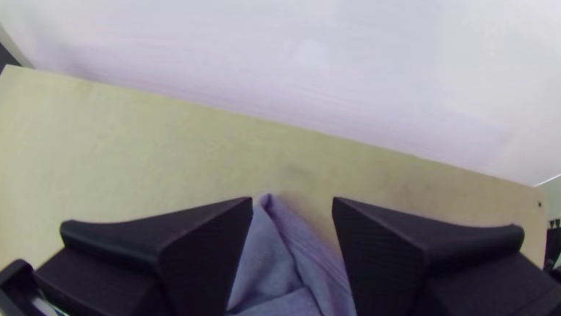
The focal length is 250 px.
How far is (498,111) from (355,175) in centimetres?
26.0

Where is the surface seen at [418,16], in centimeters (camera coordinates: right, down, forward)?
(13.2, -13.4, 18.5)

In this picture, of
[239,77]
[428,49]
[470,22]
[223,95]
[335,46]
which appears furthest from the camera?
[223,95]

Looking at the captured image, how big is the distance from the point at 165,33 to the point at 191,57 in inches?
2.32

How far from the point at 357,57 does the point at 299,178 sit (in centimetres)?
16.8

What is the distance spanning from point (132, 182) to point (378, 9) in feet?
0.945

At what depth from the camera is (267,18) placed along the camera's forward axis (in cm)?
25.1

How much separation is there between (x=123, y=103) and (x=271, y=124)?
173 mm

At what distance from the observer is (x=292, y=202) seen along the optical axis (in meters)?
0.195

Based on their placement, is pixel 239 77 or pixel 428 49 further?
pixel 239 77

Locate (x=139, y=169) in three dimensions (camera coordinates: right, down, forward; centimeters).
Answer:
(-13.4, 1.3, 21.1)

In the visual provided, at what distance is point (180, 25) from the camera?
0.294m

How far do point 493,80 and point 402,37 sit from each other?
13.4cm

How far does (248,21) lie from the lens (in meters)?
0.263

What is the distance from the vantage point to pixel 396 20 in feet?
0.659

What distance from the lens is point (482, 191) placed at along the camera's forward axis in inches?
7.18

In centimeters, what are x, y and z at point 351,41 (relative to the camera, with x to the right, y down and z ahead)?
(7.8, -12.9, 25.0)

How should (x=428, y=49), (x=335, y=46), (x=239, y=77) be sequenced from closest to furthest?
(x=428, y=49), (x=335, y=46), (x=239, y=77)

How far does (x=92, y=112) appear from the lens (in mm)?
237

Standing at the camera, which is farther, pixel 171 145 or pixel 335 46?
pixel 335 46

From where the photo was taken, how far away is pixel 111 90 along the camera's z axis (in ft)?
0.803

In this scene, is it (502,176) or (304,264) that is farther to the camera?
(502,176)

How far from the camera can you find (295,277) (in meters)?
0.163
